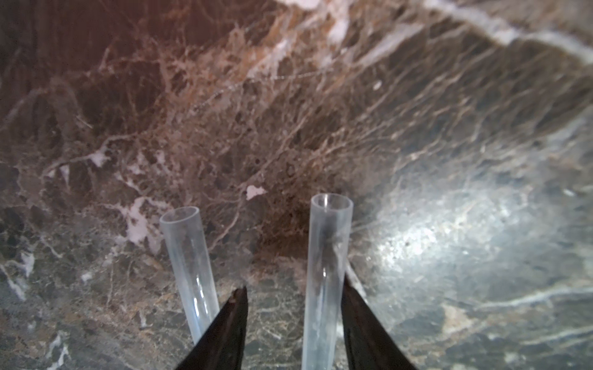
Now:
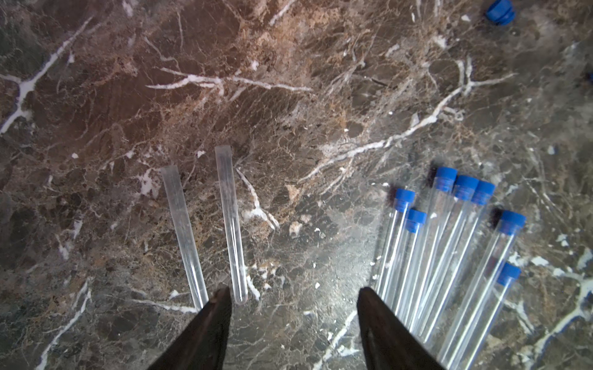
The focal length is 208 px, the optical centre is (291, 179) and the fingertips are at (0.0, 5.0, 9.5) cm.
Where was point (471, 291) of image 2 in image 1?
out of view
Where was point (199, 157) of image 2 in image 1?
[251, 199]
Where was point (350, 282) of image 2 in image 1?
out of view
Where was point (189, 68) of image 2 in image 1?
out of view
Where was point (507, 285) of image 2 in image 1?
out of view
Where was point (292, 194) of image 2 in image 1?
[453, 325]
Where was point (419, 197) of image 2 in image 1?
out of view
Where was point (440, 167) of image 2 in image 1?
out of view
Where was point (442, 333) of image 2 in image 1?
out of view
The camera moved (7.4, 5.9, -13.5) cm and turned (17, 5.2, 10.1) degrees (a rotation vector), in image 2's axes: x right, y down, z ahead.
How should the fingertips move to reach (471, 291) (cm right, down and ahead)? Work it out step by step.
In image 1: out of view, so can't triangulate
Depth by eye ≈ 20.7 cm
Right of the camera ≈ 18.0 cm
Down from the camera ≈ 10.5 cm
From the fingertips = (right, down, depth) - fingertips = (18.0, 10.5, 20.7) - (0.0, 5.0, 9.5) = (18.0, 5.5, 11.2) cm
Would closing now pinch that exact spot? no
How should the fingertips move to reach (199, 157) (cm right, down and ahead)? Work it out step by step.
In image 1: (251, 199)
Lens distortion: small
With the camera's turn undone = (251, 199) rotated by (-17, -5.2, -10.1) degrees = (237, 276)
Disparity in y = 276 - 157 = 119 px
Pixels from centre = 276 - 179 = 97 px
Depth = (focal length · move down - pixels from centre · move ahead) / disparity = (208 · 5.9 - 97 · (-13.5)) / 119 = (1227.2 - (-1309.5)) / 119 = 2536.7 / 119 = 21.3 cm
Right of the camera ≈ -9.4 cm
Down from the camera ≈ -2.1 cm
From the fingertips = (right, down, depth) - fingertips = (-9.4, -2.1, 21.3) - (0.0, 5.0, 9.5) = (-9.4, -7.1, 11.8) cm
Would closing now pinch that exact spot? no
